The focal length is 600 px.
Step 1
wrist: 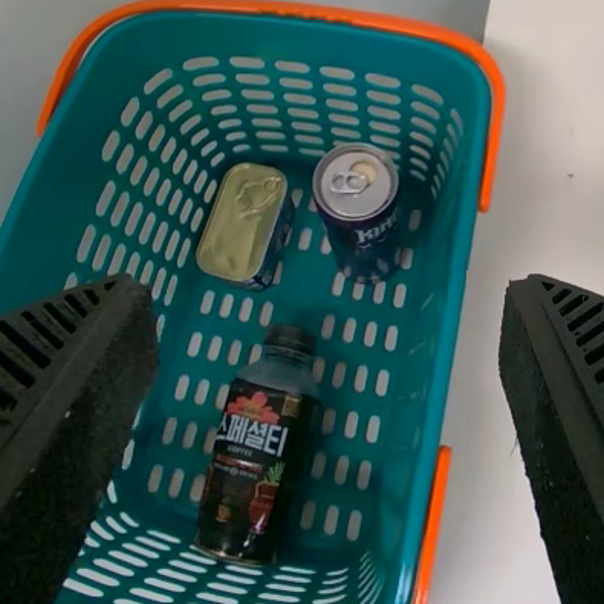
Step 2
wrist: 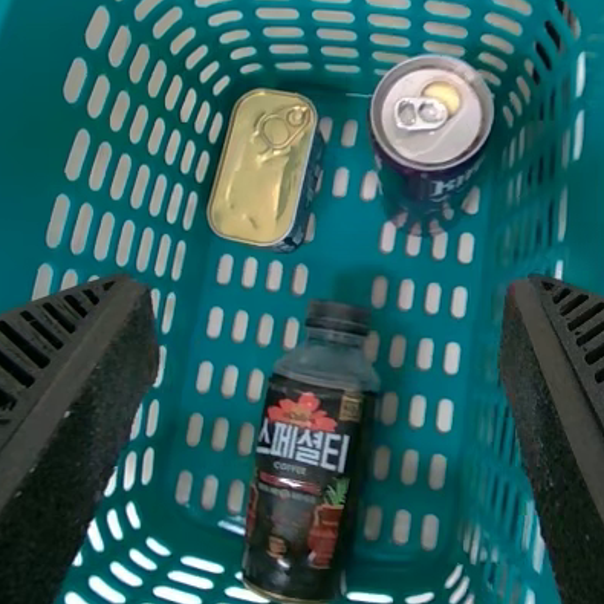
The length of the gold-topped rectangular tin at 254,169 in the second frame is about 10.2 cm.
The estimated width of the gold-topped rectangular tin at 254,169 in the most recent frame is 5.8 cm.
